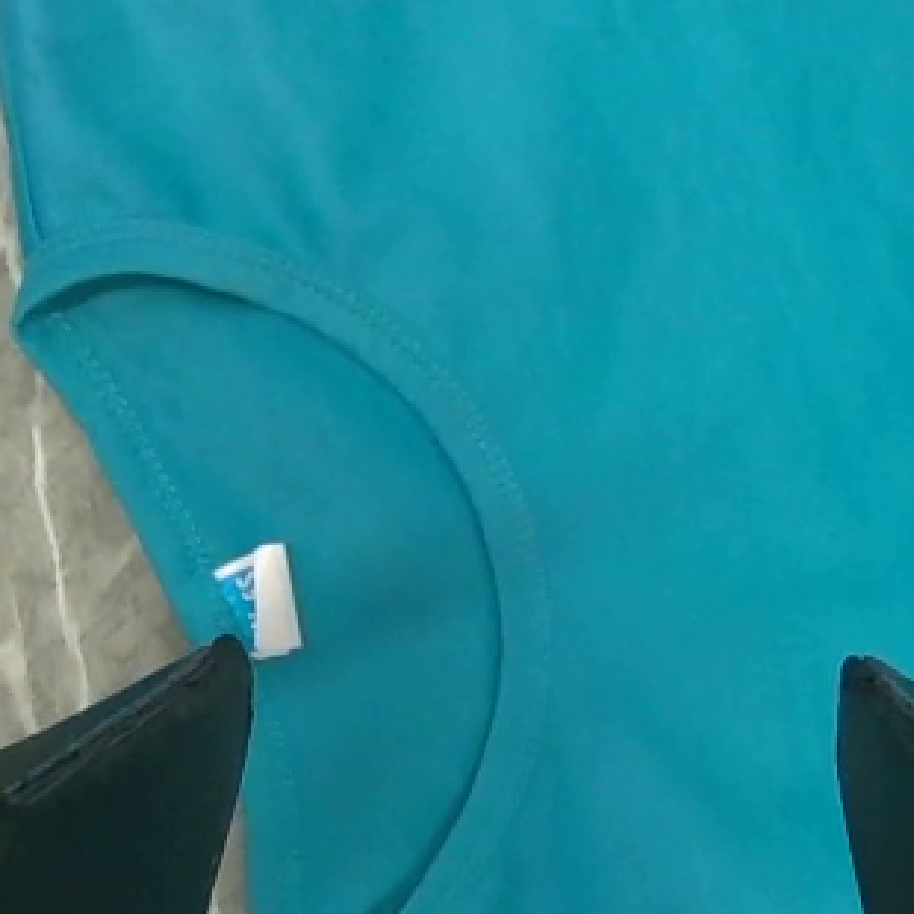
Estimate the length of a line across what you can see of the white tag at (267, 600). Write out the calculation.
Real size ≈ 2.6 cm
Endpoints: (246, 555), (292, 654)
Size in the image = sqrt((292 - 246)^2 + (654 - 555)^2) = 109 px
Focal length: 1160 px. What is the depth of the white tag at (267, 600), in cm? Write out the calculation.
Depth = focal length * real size / size in the image = 1160 * 2.6 / 109 = 27.7 cm
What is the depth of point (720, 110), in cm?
34.4
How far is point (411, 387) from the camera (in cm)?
29.9
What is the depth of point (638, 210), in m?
0.331
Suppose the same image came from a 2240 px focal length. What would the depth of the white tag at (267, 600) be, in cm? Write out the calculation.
Depth = focal length * real size / size in the image = 2240 * 2.6 / 109 = 53.4 cm
